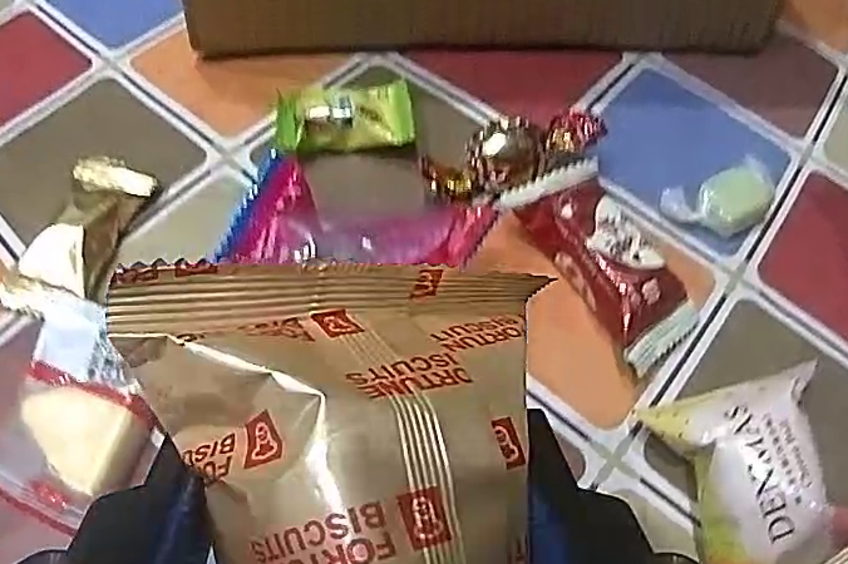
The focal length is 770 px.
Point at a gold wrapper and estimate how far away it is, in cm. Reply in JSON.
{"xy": [106, 209], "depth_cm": 22.5}
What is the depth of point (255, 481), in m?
0.088
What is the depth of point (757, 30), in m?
0.272
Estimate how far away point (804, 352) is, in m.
0.199
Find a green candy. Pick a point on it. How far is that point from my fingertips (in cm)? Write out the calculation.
Where the fingertips would meet: pixel (356, 434), depth ≈ 13.1 cm
Green candy: pixel (350, 122), depth ≈ 24.2 cm
Forward = object depth − fingertip depth = 24.2 − 13.1 = 11.1 cm
Right of the fingertips ≈ -0.2 cm
Down from the fingertips ≈ -7.0 cm
Straight-line distance = √(forward² + right² + down²) = √(11.1² + (-0.2)² + (-7.0)²) = 13.1 cm
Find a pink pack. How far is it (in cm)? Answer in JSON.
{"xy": [369, 235], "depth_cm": 19.4}
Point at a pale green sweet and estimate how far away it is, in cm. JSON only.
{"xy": [726, 197], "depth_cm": 22.4}
